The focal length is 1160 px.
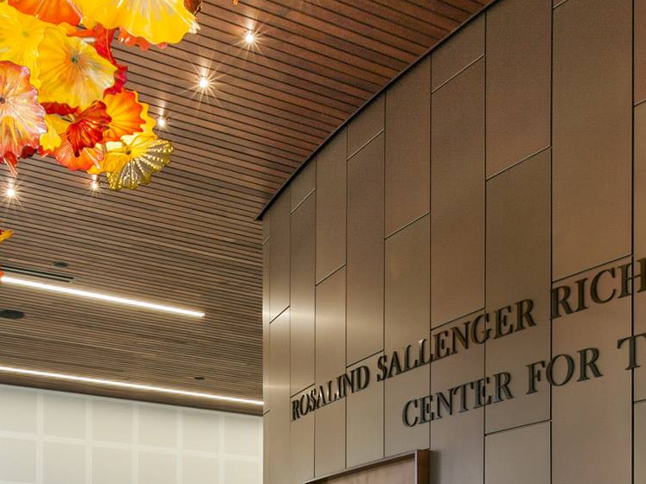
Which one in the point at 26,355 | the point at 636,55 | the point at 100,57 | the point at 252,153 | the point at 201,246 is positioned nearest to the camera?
the point at 100,57

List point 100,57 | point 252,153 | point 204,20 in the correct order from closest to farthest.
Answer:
point 100,57 < point 204,20 < point 252,153

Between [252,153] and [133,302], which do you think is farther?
[133,302]

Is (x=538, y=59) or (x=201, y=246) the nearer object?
(x=538, y=59)

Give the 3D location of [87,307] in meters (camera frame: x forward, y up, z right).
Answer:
(15.14, -0.86, -3.09)

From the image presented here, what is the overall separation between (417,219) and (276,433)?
3276 mm

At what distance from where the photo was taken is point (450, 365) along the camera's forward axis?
311 inches

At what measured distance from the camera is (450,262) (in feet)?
26.5

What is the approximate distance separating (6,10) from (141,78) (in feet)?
19.0

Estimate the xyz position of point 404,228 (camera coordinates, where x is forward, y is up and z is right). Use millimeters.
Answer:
(8752, 96, 608)

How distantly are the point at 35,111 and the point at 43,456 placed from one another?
698 inches

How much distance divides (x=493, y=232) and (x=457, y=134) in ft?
3.05

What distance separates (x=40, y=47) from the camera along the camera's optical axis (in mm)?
3183

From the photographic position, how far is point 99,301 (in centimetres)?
1490

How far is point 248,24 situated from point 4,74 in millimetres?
4911

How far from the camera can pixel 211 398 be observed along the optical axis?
70.2 ft

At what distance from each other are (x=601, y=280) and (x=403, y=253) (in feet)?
7.89

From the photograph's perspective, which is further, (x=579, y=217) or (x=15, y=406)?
(x=15, y=406)

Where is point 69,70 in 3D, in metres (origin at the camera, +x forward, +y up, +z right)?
(3.23, 0.47, -0.70)

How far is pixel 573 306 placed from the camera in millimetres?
6719

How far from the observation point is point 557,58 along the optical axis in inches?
284

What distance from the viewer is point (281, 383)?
10.9 m

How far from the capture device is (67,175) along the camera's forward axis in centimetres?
1064
